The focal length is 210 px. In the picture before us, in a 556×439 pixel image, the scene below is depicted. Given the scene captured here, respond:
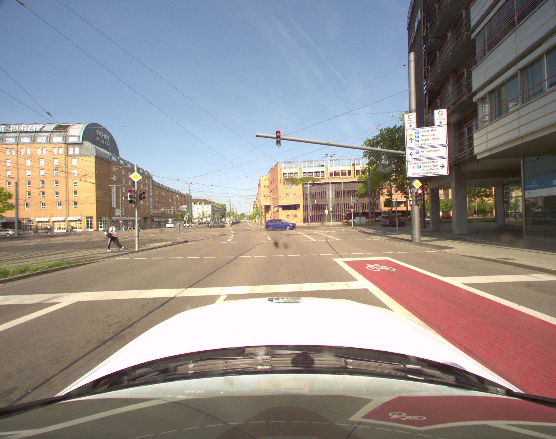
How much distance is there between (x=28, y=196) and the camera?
53.3 meters

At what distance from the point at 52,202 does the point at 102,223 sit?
11854 mm

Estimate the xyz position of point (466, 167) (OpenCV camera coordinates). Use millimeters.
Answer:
(12359, -3342, 13900)

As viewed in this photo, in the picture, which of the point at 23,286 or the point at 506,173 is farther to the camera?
the point at 506,173

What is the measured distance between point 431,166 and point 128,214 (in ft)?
265

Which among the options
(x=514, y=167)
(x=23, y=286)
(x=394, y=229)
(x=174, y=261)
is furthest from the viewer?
(x=394, y=229)

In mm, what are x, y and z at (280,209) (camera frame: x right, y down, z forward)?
(-593, -2761, 68891)

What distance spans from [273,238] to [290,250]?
303 inches

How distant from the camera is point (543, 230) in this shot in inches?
389

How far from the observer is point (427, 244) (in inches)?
447

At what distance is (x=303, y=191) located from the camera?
67543 mm

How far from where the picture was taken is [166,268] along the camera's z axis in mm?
6648

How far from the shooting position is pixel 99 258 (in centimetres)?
870

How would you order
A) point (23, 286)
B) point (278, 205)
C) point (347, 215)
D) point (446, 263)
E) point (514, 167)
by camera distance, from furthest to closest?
point (278, 205), point (347, 215), point (514, 167), point (446, 263), point (23, 286)

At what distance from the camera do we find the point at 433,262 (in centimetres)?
691

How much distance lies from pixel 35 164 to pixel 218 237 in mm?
67353

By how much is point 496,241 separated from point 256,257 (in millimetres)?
12170

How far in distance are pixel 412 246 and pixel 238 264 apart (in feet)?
31.0

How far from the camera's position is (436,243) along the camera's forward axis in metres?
11.6

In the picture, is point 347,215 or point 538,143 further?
point 347,215

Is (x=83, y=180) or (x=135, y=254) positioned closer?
(x=135, y=254)

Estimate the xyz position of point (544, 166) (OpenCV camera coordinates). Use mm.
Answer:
(12281, -2394, 9712)

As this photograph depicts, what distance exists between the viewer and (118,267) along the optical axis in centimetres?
680
